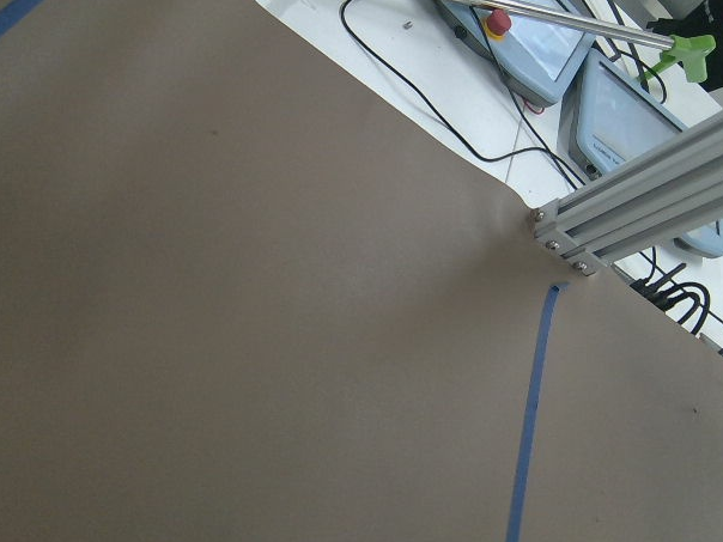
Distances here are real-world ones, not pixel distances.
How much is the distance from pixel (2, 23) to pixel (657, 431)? distance from pixel (2, 23) to pixel (657, 431) is roughly 53.5 centimeters
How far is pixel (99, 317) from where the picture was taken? Looking through the camera, pixel (99, 317) is about 26.7 centimeters away.
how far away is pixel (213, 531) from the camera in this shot Along the camera's viewing axis, pixel (213, 531) is 26.0 centimeters out.
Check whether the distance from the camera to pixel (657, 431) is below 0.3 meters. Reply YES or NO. NO
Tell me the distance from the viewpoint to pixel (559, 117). Relative to the camera, pixel (559, 117) sits at a depth of 75.2 centimeters.
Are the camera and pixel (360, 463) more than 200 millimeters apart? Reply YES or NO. YES
